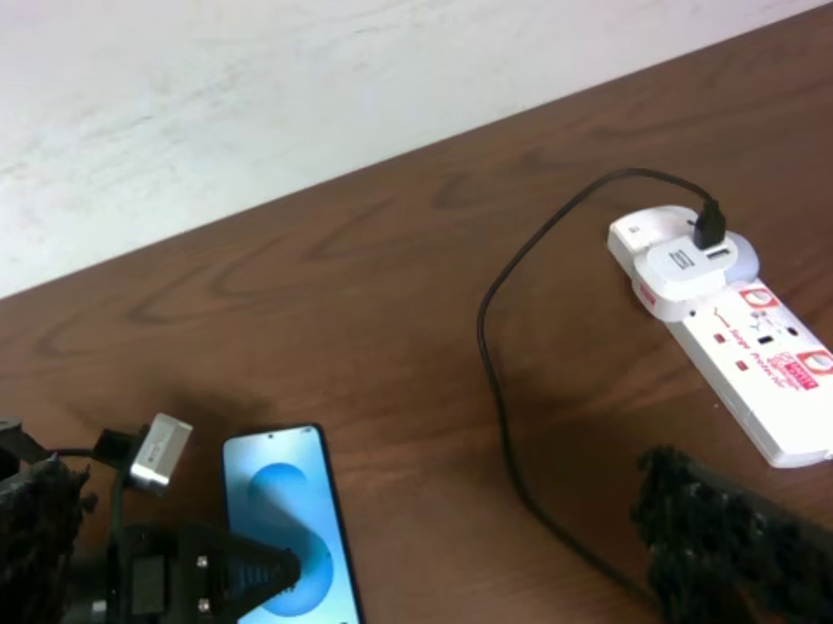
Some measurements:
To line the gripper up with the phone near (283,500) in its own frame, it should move 1.8 inches to the left and 8.6 inches down.
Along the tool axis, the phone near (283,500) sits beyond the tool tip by 9.3 inches.
